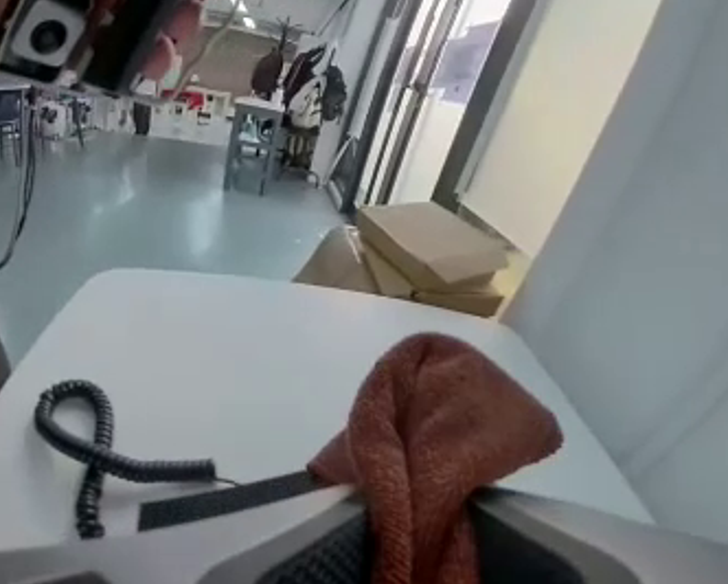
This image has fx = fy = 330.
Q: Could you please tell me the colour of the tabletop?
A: White
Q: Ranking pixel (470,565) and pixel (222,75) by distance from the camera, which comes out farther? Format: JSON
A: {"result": "pixel (222,75)"}
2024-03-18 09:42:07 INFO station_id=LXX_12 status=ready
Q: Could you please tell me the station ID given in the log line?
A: The station ID is LXX_12.
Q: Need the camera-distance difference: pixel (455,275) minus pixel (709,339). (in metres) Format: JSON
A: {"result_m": 0.251}
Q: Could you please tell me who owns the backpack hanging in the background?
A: I'm afraid I can't tell who owns it from the photo.
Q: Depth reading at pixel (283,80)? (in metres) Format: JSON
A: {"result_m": 3.067}
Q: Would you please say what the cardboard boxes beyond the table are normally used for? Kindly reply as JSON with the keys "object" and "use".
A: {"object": "cardboard boxes", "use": "storing or shipping items"}
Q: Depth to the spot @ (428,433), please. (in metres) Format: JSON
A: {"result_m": 0.097}
